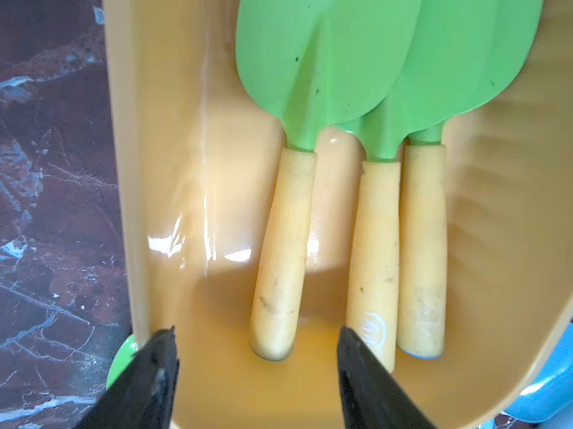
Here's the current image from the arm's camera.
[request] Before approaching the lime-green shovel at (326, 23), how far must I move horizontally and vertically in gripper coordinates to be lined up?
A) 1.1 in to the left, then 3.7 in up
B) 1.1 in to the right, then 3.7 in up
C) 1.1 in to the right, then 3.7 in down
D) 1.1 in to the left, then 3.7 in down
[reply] B
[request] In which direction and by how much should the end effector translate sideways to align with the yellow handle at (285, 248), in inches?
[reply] 0.6 in to the right
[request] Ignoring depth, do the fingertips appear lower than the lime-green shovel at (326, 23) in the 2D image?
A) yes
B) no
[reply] A
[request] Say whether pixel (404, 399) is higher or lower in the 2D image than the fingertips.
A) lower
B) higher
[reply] A
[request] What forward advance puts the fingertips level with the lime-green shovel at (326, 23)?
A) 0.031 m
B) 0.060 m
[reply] B
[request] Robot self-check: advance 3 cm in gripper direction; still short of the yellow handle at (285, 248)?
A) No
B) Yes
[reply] B
